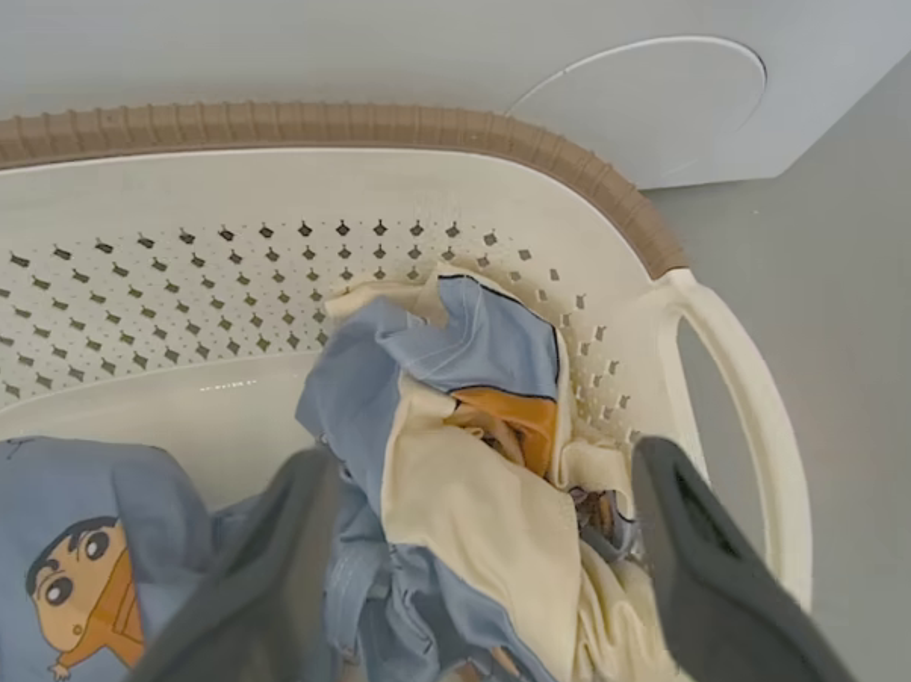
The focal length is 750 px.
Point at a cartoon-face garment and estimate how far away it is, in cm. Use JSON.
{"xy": [82, 569], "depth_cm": 22.4}
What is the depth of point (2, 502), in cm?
23.7
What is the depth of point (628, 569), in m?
0.233
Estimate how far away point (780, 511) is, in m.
0.180
